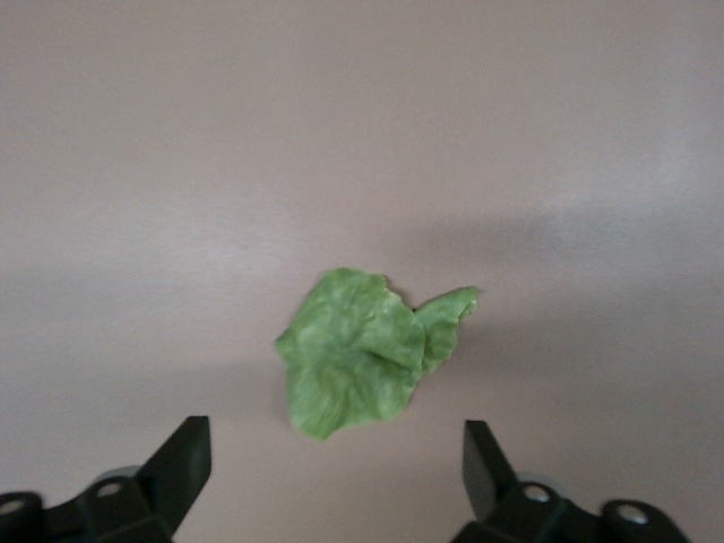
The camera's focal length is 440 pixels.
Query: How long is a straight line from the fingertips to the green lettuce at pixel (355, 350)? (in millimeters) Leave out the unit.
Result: 118
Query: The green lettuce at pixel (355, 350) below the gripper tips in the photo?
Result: no
